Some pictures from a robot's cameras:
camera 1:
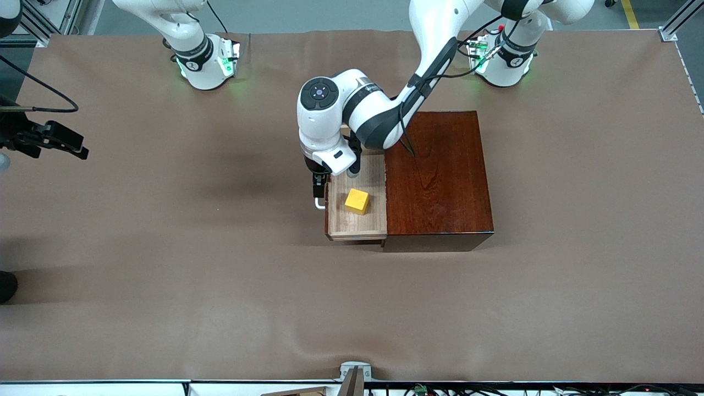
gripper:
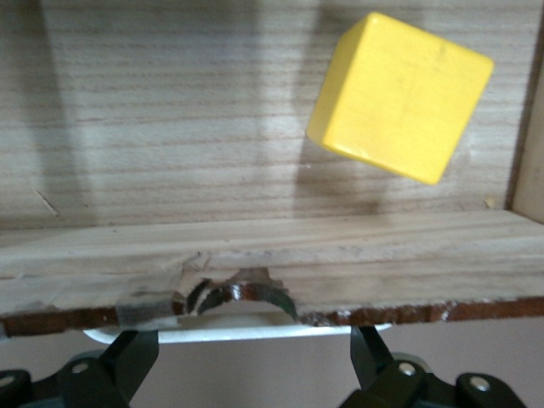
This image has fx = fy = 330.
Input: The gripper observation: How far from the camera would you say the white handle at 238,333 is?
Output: Approx. 6.5 in.
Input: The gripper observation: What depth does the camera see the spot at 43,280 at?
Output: Approx. 5.4 in.
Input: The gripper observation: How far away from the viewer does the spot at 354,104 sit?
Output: Approx. 4.7 in.
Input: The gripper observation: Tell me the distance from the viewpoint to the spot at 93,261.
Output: Approx. 5.8 in.
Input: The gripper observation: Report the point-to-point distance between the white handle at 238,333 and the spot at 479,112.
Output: Approx. 6.6 in.
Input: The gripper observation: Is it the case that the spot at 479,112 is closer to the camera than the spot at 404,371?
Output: No.
